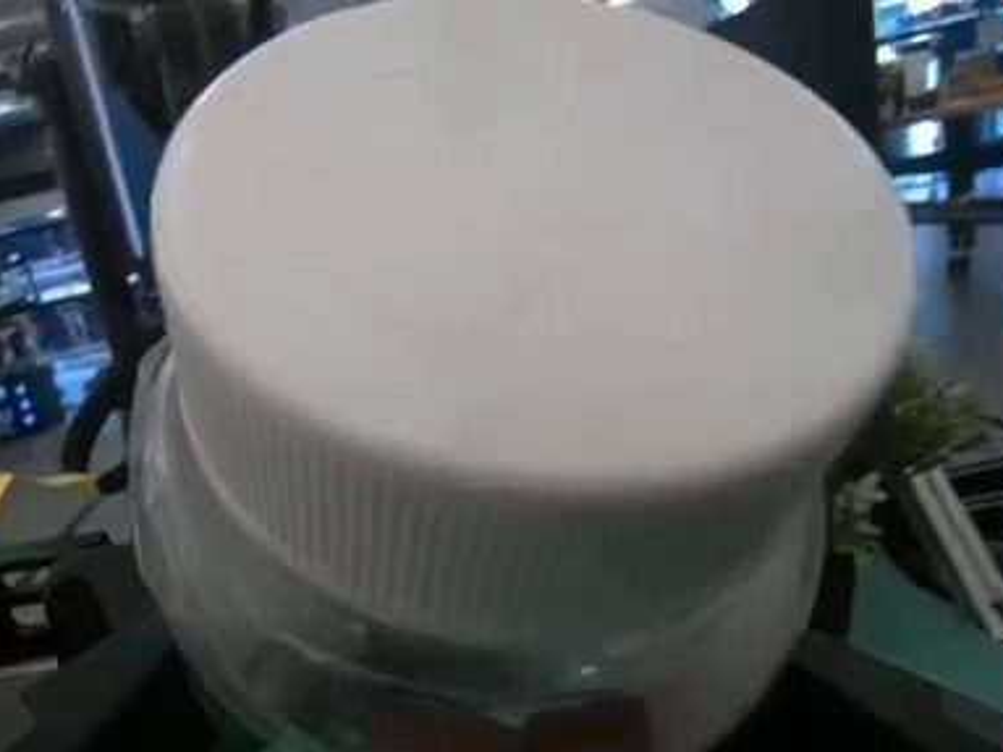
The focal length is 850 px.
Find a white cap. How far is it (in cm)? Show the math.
Location: (538, 250)
Edge pixels: (171, 324), (907, 324)
Size in the image = 907 − 171 = 736 px
Physical size ≈ 4.5 cm
Depth = focal length × physical size ÷ size in the image = 850 × 4.5 ÷ 736 = 5.2 cm
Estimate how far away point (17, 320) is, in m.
4.326
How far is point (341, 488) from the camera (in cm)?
5.0
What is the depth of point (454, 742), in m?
0.066
